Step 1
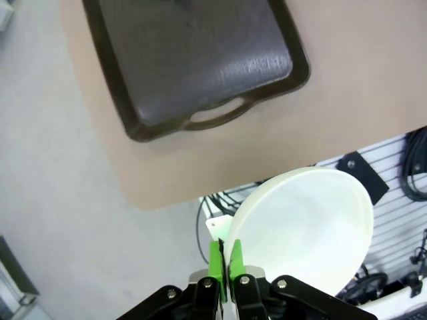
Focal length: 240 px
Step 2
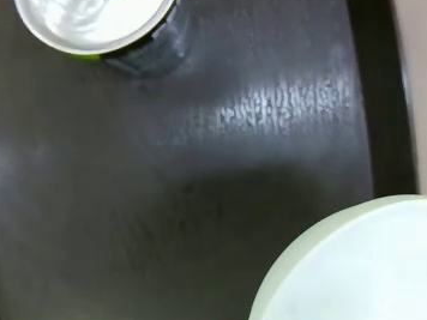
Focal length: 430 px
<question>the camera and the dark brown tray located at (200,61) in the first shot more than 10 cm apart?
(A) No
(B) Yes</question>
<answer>B</answer>
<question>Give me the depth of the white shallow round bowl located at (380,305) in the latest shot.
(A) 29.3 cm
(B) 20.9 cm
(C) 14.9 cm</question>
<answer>C</answer>
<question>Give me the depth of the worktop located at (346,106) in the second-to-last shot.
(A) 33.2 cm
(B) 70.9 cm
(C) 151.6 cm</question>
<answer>A</answer>
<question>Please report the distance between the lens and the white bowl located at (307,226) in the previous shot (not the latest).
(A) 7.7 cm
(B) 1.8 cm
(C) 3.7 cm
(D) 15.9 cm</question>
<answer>D</answer>
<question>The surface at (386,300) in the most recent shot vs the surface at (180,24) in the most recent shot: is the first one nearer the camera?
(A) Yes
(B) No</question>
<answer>A</answer>
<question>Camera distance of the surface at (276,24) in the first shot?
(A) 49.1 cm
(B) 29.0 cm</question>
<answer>B</answer>
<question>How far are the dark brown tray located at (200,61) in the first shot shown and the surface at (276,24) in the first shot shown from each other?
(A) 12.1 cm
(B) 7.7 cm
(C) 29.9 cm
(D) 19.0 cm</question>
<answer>A</answer>
